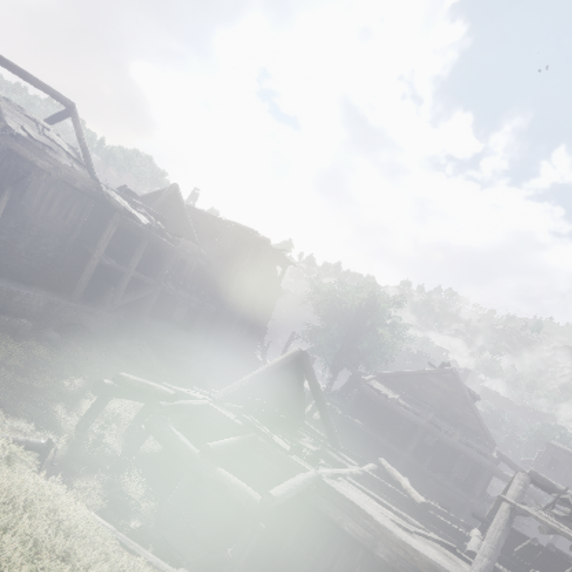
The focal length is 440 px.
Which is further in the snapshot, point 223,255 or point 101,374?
point 223,255

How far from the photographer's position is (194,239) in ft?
98.9

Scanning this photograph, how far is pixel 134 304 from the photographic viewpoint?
88.9 feet

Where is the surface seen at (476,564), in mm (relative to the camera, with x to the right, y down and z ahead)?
(4816, 7127, 10996)

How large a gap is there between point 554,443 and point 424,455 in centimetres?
1231

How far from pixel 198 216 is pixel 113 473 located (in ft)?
89.0

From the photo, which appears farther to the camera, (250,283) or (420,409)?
(250,283)

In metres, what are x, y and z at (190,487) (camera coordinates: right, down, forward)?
(-2.62, 5.52, 11.35)

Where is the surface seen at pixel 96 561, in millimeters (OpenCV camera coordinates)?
(-2139, 3123, 4546)

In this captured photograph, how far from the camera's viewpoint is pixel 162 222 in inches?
1018

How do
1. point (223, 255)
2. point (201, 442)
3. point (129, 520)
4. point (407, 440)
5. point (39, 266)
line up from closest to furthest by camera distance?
point (129, 520) → point (201, 442) → point (39, 266) → point (407, 440) → point (223, 255)

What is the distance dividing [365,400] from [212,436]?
61.7ft

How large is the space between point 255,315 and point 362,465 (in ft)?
64.8

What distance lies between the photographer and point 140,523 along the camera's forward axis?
36.0 feet

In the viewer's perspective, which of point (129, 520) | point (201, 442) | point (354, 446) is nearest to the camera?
point (129, 520)

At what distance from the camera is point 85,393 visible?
16349 millimetres

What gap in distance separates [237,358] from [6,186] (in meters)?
24.5

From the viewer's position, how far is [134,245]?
2545 centimetres

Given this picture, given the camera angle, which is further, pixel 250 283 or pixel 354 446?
pixel 250 283

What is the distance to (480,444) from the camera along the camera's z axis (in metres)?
27.8

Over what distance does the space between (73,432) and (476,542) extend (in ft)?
46.6

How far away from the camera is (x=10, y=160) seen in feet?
60.0

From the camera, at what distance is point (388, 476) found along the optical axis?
19.6m
